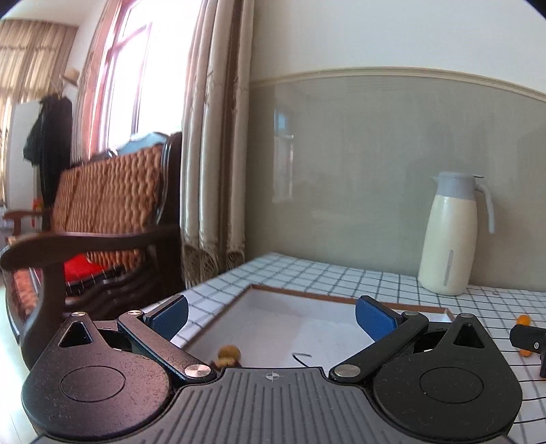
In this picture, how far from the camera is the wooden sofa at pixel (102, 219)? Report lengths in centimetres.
Around 96.6 cm
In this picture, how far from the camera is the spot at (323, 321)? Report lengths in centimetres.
Around 38.8 cm
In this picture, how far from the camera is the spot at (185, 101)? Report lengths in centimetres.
Around 71.5 cm
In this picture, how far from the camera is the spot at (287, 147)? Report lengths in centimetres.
Around 73.0 cm
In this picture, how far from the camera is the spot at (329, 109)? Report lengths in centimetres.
Around 65.2 cm
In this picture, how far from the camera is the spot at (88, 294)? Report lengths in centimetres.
Around 59.2 cm
